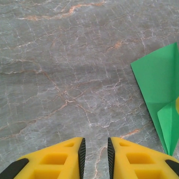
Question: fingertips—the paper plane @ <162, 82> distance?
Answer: 24.5cm

